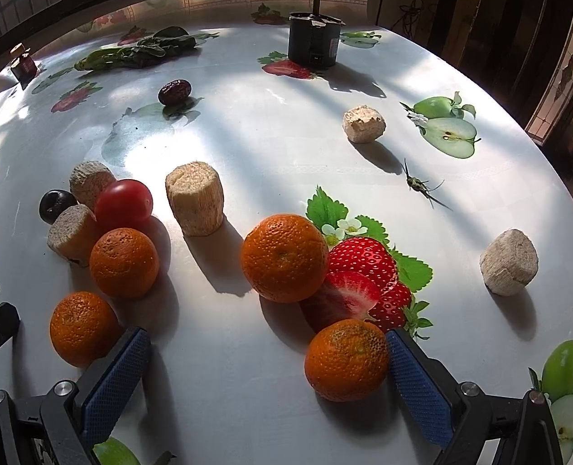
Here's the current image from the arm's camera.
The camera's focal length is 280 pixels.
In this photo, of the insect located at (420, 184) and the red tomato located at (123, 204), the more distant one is the insect.
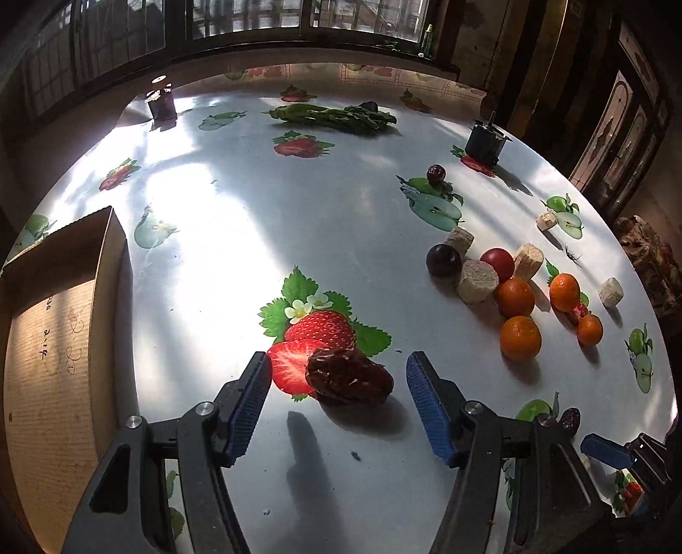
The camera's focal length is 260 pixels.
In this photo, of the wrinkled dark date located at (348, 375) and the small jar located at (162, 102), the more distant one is the small jar.
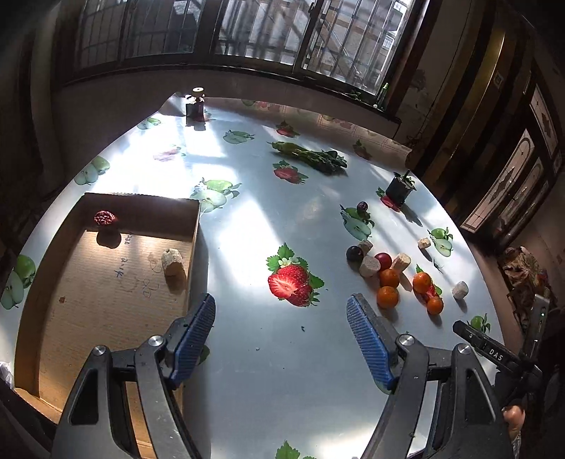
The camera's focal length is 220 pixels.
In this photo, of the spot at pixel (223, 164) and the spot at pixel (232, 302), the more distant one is the spot at pixel (223, 164).
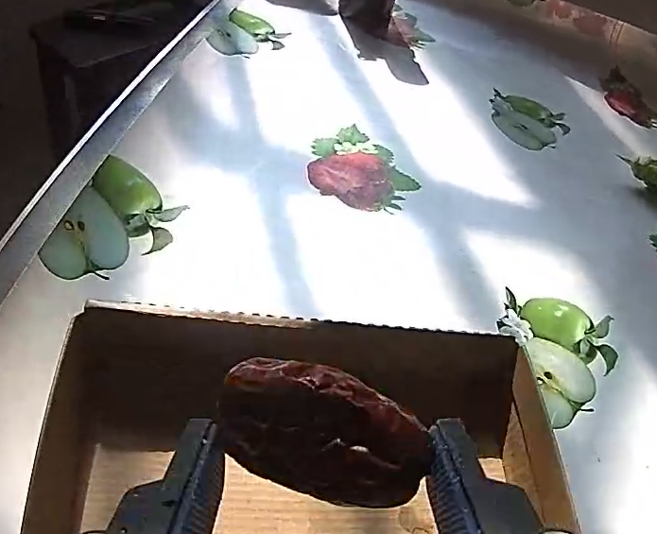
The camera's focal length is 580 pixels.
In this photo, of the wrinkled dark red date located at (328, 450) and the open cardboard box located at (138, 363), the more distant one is the open cardboard box.
